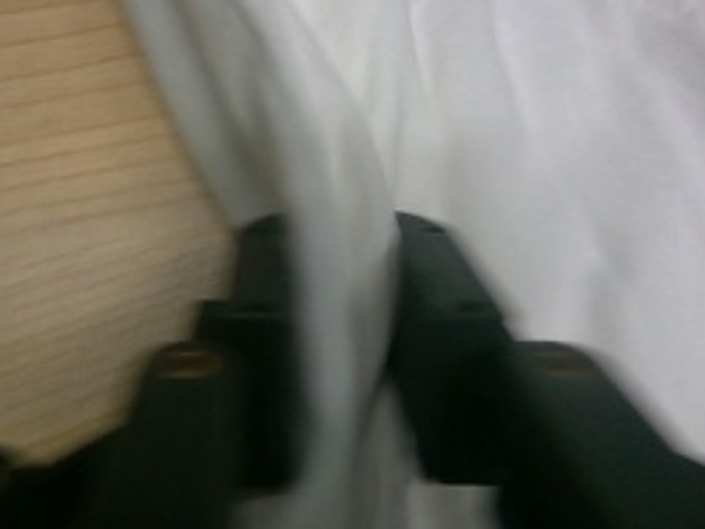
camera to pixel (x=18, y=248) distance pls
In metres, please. That's 0.117 m.
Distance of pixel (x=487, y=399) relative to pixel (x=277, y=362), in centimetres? Approximately 2.6 cm.
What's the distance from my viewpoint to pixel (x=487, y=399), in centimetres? Its depth is about 7.8 cm.
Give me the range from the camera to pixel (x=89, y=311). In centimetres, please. 10.7 cm.
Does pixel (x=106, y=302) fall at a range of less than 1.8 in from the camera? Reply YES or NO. NO.
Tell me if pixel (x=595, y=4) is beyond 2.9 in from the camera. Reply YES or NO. YES.
